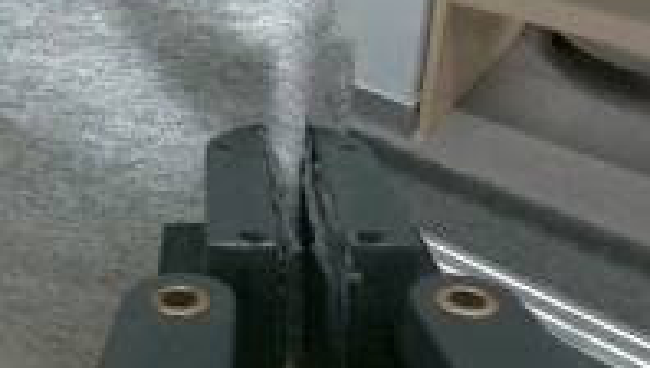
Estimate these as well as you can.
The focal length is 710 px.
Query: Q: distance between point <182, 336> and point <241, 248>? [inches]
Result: Roughly 0.6 inches.
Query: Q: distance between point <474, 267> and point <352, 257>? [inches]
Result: Roughly 49.4 inches.
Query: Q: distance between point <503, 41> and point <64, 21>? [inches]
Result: Roughly 71.4 inches.
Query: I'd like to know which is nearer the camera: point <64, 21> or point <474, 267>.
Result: Point <64, 21>.
